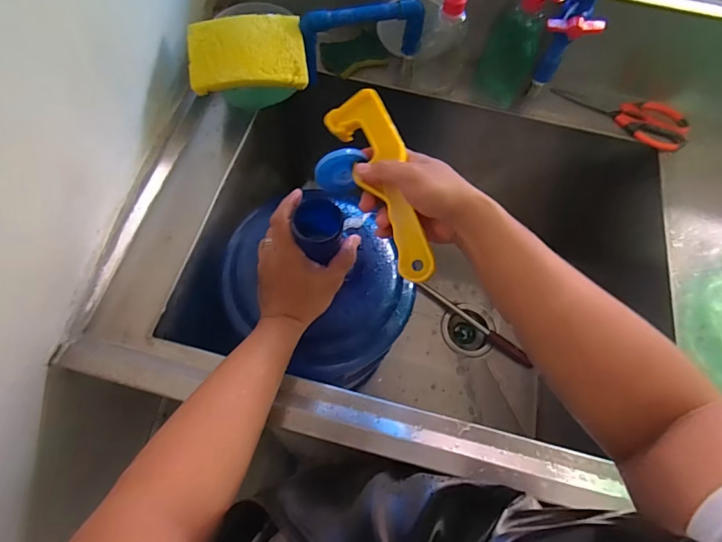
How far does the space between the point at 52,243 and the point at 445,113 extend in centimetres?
104.5

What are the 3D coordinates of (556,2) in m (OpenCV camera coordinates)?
(0.257, -0.353, 0.539)

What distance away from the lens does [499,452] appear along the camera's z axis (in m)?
0.46

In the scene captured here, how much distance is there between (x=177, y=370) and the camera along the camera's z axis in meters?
0.47

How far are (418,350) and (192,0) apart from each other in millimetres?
737

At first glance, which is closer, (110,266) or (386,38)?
(110,266)

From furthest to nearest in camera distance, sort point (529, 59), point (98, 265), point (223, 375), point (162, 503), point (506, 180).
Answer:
1. point (506, 180)
2. point (529, 59)
3. point (98, 265)
4. point (223, 375)
5. point (162, 503)

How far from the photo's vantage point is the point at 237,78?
52.6 centimetres

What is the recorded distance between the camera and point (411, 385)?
34.28 inches

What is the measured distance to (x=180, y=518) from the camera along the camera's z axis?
277 mm

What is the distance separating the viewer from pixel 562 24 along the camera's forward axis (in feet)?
1.70

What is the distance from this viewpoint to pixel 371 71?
68.0 cm

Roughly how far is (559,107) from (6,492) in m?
0.85

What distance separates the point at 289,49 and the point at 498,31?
12.38 inches

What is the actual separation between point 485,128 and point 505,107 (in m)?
0.53

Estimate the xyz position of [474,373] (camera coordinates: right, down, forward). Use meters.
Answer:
(0.229, 0.203, 0.879)

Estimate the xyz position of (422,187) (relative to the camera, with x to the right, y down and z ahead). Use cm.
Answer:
(5.5, -7.5, 37.7)

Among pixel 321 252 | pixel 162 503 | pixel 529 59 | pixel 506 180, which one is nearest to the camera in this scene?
pixel 162 503

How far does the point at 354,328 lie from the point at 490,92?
446 mm

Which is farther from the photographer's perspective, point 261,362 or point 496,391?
point 496,391

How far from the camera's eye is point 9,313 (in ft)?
1.27

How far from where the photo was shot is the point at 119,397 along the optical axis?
0.56m

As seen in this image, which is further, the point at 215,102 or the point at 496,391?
the point at 496,391
